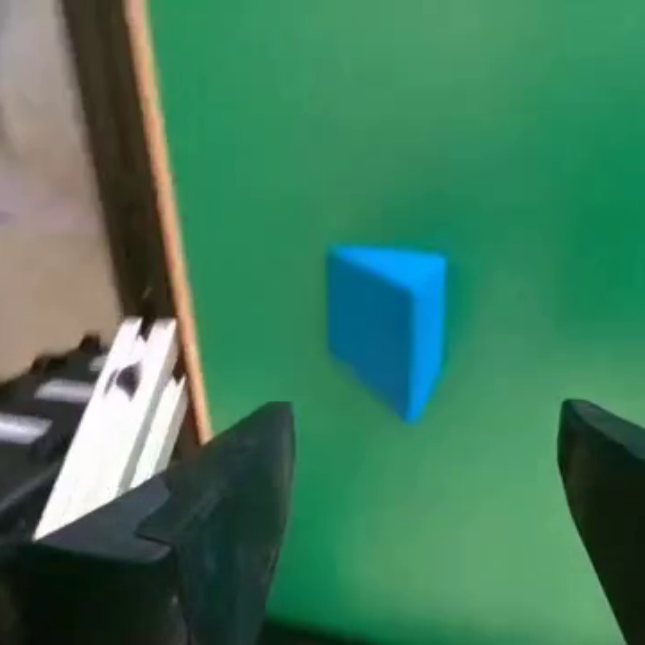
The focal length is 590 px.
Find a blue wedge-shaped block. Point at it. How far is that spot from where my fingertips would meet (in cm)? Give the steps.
Where the fingertips would meet: at (434, 423), depth ≈ 10.9 cm
Blue wedge-shaped block: at (387, 326), depth ≈ 12.8 cm
Ahead = object depth - fingertip depth = 12.8 - 10.9 = 1.9 cm
Right of the fingertips ≈ -0.8 cm
Down from the fingertips ≈ -1.8 cm
Total distance = sqrt(ahead^2 + right^2 + down^2) = sqrt(1.9^2 + (-0.8)^2 + (-1.8)^2) = 2.7 cm
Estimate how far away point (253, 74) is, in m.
0.135
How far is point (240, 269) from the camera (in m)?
0.154
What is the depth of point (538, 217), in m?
0.127
